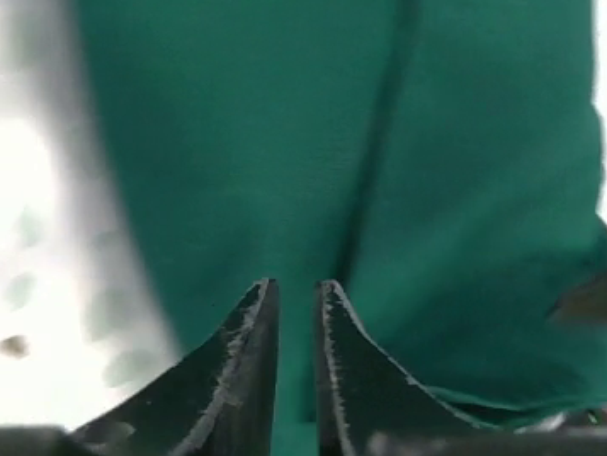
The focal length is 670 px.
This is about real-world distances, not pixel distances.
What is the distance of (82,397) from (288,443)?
0.237ft

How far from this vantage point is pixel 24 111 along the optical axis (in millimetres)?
189

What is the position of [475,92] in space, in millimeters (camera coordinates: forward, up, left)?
(242, 51, -64)

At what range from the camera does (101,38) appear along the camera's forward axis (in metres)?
0.172

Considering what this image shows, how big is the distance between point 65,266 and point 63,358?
3.2cm

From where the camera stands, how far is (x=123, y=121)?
0.182 m

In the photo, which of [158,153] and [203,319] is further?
[203,319]

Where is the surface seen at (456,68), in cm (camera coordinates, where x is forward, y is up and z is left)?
(23.3, 5.7, -5.5)

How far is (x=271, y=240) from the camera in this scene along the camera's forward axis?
0.657 ft

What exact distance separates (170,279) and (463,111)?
12.1cm

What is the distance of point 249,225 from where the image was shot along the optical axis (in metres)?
0.196

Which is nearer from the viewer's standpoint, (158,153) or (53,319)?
(158,153)

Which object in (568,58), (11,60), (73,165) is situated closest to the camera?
(11,60)

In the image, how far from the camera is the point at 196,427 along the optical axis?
7.4cm

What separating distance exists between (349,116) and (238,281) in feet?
0.202

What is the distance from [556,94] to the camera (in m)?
0.276

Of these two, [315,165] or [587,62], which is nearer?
[315,165]

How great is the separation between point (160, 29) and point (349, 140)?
0.068 metres

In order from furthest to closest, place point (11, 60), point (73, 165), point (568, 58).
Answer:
1. point (568, 58)
2. point (73, 165)
3. point (11, 60)

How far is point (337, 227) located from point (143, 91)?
7.4cm

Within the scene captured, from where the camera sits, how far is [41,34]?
7.32 inches

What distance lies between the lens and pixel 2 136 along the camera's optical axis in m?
0.187

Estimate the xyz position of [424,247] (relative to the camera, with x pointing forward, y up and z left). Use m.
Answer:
(0.239, -0.007, -0.044)
